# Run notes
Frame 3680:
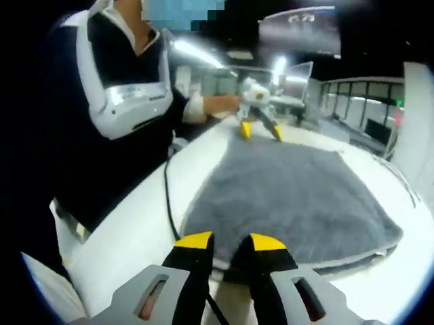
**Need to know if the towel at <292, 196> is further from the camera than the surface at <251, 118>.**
No

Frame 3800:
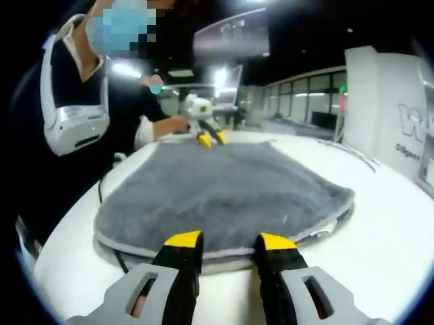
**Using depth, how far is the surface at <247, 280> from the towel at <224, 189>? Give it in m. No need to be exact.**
0.12m

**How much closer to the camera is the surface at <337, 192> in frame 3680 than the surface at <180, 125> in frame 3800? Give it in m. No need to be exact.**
0.29m

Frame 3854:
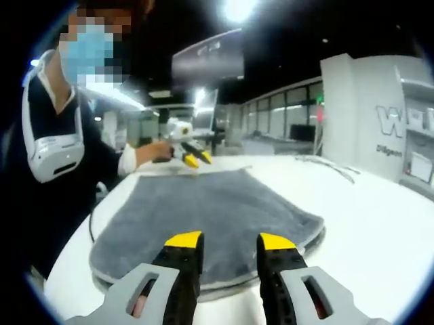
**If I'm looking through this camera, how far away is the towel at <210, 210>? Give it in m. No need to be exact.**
0.24m

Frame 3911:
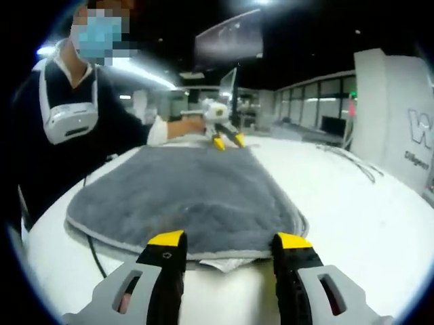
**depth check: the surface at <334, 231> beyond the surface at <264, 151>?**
No

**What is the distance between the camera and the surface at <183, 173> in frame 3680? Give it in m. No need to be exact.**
0.24m

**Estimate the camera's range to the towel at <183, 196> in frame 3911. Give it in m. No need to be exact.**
0.18m

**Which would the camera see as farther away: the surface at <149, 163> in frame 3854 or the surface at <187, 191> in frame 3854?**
The surface at <149, 163> in frame 3854

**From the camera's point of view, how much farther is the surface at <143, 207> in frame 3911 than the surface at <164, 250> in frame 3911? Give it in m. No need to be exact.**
0.08m

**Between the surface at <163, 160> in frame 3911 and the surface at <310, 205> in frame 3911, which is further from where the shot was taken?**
The surface at <163, 160> in frame 3911

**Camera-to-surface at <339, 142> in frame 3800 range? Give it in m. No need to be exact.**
1.98m

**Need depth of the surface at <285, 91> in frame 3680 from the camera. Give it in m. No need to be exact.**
0.81m

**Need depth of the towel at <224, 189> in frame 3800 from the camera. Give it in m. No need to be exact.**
0.19m

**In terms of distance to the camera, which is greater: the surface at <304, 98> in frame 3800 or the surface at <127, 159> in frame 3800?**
The surface at <304, 98> in frame 3800

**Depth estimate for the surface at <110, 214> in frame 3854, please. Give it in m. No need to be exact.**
0.21m

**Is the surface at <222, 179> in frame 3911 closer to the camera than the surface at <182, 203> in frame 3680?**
No

